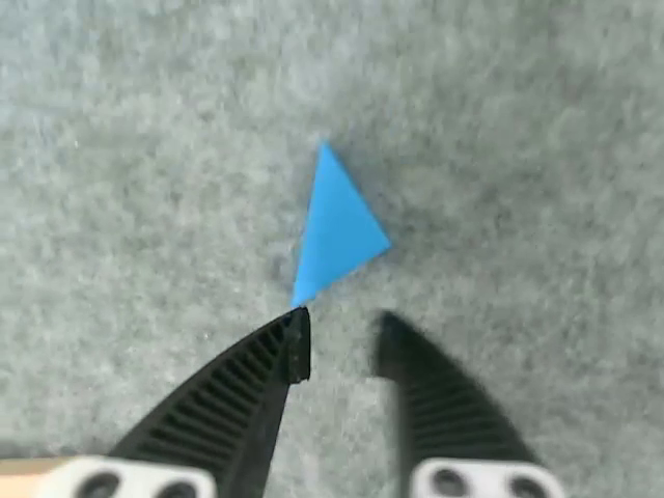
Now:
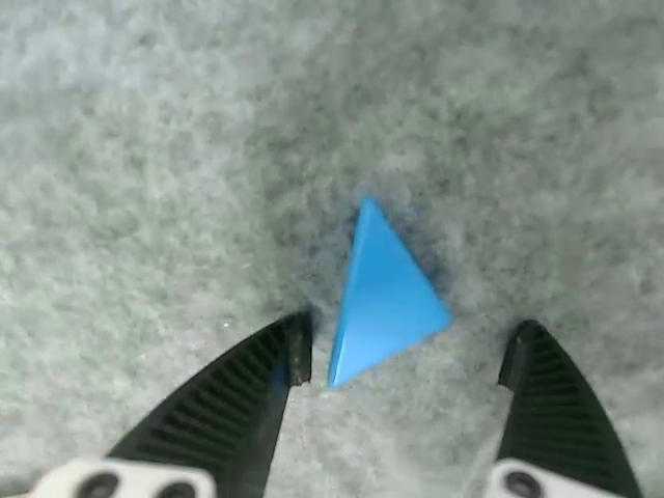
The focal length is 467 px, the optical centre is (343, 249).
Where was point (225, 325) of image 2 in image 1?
[205, 336]
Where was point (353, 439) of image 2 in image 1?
[286, 457]
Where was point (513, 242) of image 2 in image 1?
[437, 311]
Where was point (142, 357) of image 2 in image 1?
[130, 350]
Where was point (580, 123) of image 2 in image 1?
[492, 235]
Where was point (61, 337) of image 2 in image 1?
[69, 320]
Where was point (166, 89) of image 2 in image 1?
[212, 151]
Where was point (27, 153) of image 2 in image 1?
[95, 172]
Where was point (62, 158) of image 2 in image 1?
[120, 182]
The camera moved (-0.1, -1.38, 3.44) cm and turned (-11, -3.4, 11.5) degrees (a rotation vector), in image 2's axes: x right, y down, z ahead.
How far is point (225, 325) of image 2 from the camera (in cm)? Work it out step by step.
In image 1: (205, 336)
Lens distortion: small
With the camera's turn undone = (205, 336) rotated by (11, 3.4, -11.5) degrees = (248, 267)
Parallax in y = 267 - 325 = -58 px
Pixels from centre = 267 - 249 = 18 px
Depth = (focal length · move down - pixels from centre · move ahead) / parallax = (467 · (-1.38) - 18 · 3.44) / (-58) = (-644.46 - 61.92) / (-58) = -706.38 / (-58) = 12.2 cm
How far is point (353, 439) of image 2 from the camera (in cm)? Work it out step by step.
In image 1: (286, 457)
Lens distortion: small
With the camera's turn undone = (286, 457) rotated by (11, 3.4, -11.5) degrees = (348, 361)
Parallax in y = 361 - 439 = -78 px
Pixels from centre = 361 - 249 = 112 px
Depth = (focal length · move down - pixels from centre · move ahead) / parallax = (467 · (-1.38) - 112 · 3.44) / (-78) = (-644.46 - 385.28) / (-78) = -1029.74 / (-78) = 13.2 cm
